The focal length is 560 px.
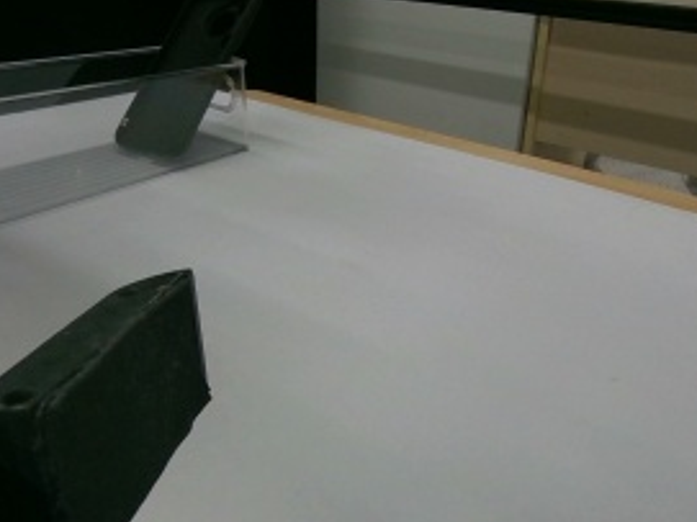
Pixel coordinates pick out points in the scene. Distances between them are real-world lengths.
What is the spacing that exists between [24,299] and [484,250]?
0.245 metres

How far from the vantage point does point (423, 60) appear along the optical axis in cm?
160.8

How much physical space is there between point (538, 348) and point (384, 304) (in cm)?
7.9

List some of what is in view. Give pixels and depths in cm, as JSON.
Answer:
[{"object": "stand", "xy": [24, 191], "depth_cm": 37.4}, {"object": "phone", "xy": [181, 75], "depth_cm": 41.6}]

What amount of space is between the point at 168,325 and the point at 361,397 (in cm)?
15.3

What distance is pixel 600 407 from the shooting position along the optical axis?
21.6 cm

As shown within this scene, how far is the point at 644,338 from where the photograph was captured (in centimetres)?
25.3

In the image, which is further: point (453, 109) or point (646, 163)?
point (453, 109)

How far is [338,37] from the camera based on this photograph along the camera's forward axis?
1775 millimetres

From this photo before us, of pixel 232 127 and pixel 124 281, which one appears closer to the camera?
pixel 124 281

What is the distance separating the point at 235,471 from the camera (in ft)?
0.651

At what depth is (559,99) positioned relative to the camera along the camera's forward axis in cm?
142.3

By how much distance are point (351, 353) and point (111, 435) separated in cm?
18.5

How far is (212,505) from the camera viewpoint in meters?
0.187

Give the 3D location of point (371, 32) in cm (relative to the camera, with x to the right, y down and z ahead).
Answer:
(7.3, -69.4, 168.6)

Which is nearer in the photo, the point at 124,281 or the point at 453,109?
the point at 124,281

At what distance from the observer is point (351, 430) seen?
212mm

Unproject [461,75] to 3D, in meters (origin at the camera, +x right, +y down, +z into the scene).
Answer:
(0.321, -0.523, 1.544)
